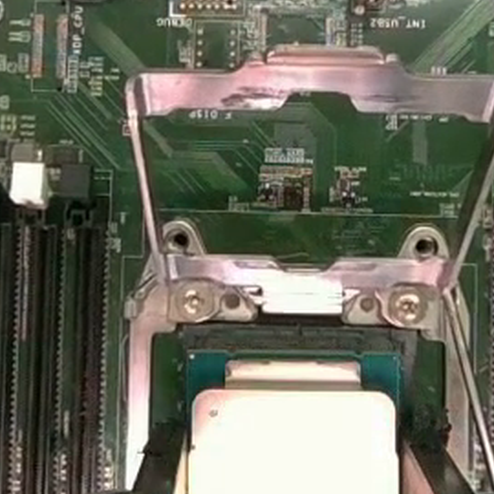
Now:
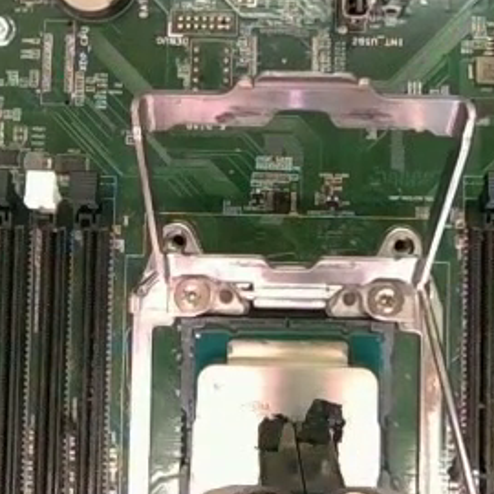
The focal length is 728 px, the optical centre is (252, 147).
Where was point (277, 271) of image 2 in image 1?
[288, 274]
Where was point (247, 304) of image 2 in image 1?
[256, 310]
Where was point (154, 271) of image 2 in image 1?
[153, 273]
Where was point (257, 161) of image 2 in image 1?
[266, 154]
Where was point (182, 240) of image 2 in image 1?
[183, 239]
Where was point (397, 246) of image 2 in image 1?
[420, 246]
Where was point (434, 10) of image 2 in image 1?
out of view
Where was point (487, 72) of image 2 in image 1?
out of view
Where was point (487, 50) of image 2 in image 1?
out of view
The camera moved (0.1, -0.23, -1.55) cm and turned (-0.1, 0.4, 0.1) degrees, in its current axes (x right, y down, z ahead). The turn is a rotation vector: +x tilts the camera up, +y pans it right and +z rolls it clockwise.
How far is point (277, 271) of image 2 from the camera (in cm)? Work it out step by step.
Match in image 1: (288, 274)
Lens distortion: small
With the camera's turn undone = (288, 274) rotated by (0.1, -0.4, -0.1) degrees = (283, 273)
Parallax in x = 283 - 277 = 6 px, too small to triangulate
Depth: about 17.2 cm
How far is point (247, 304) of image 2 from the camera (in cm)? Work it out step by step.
Match in image 1: (256, 310)
Lens distortion: small
With the camera's turn undone = (256, 310) rotated by (0.1, -0.4, -0.1) degrees = (251, 309)
Parallax in y = 309 - 304 = 5 px, too small to triangulate
Depth: about 17.4 cm
